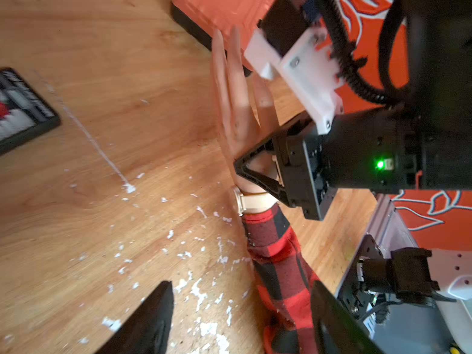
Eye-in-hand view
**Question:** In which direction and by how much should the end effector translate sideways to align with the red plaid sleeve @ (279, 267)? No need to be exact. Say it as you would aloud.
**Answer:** Fifty millimetres to the right

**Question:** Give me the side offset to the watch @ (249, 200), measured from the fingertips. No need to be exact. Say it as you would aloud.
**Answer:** Twelve millimetres to the right

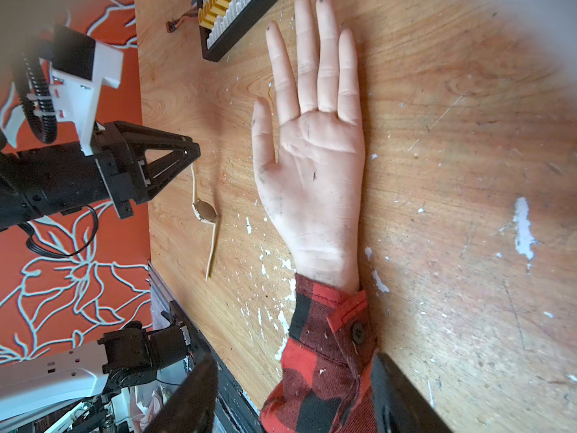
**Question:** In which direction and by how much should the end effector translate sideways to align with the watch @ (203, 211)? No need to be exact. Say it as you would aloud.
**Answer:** One hundred thirty-seven millimetres to the left

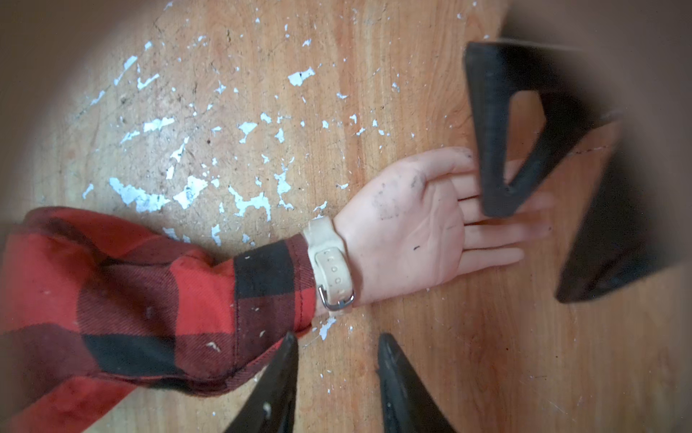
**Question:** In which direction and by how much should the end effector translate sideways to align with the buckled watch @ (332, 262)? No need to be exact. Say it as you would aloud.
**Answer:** Five millimetres to the left

